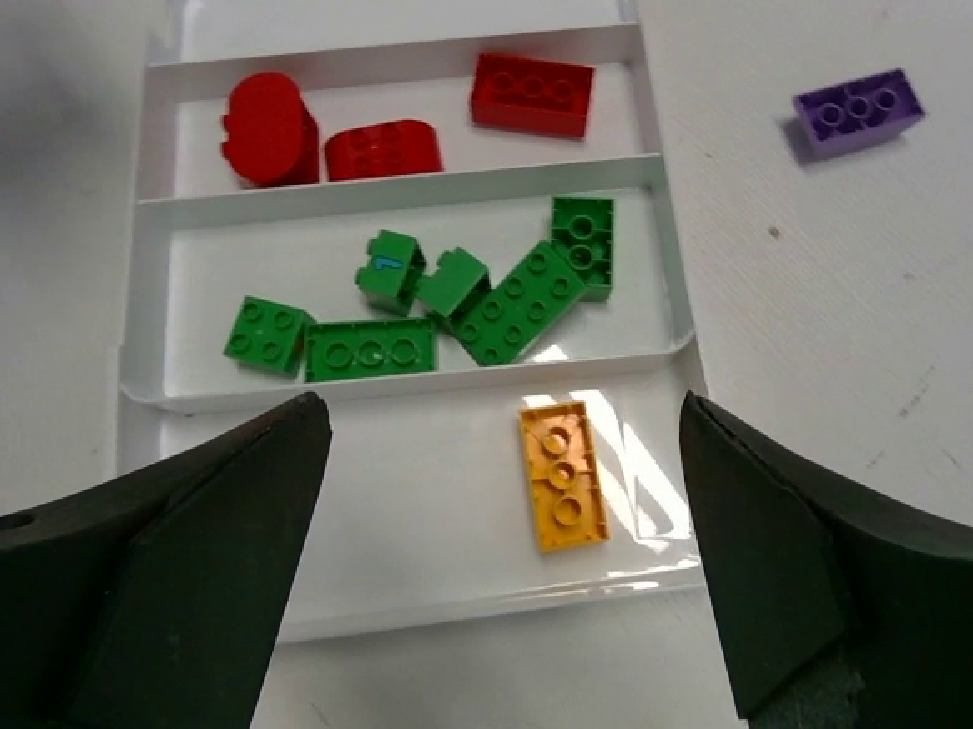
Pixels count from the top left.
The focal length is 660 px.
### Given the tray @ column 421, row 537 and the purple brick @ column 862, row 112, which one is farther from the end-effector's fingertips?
The purple brick

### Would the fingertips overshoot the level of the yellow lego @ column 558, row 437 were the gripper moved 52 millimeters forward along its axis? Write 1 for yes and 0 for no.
0

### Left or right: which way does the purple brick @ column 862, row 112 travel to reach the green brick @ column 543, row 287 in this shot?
Left

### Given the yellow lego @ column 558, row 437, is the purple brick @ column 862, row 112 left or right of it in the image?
Right

